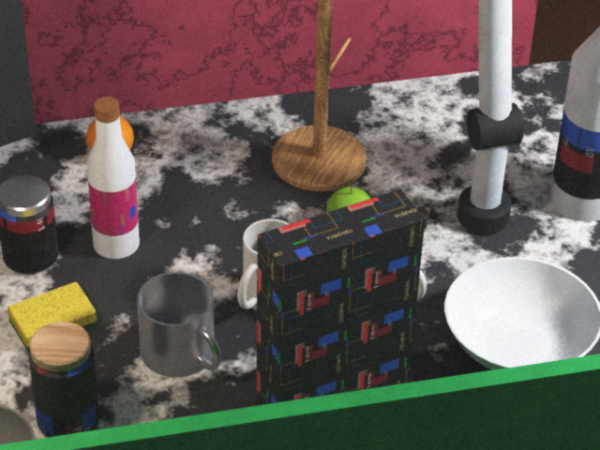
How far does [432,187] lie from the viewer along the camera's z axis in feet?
7.57

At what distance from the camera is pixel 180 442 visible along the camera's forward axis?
1.69 metres

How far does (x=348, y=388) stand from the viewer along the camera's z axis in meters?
1.98

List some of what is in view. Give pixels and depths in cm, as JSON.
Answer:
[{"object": "jar", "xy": [27, 224], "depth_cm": 210.1}, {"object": "box", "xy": [338, 300], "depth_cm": 186.7}]

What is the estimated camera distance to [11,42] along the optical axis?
2.07 meters

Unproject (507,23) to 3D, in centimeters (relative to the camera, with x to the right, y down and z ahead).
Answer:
(25.4, -24.6, 207.6)

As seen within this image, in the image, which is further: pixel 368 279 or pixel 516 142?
pixel 516 142

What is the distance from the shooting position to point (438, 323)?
2.12 meters

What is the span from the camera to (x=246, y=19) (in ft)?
8.70

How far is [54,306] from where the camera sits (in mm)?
2089

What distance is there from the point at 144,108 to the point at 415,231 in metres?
0.97

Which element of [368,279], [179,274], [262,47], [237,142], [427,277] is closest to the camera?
[368,279]

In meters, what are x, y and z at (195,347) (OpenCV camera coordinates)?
(-0.124, 0.146, 2.016)

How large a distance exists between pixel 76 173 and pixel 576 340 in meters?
0.72

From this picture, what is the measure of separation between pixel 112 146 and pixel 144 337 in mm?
242

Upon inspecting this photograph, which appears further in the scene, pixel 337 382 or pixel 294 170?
pixel 294 170

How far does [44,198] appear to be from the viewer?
2102 mm

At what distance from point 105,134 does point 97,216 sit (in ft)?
0.42
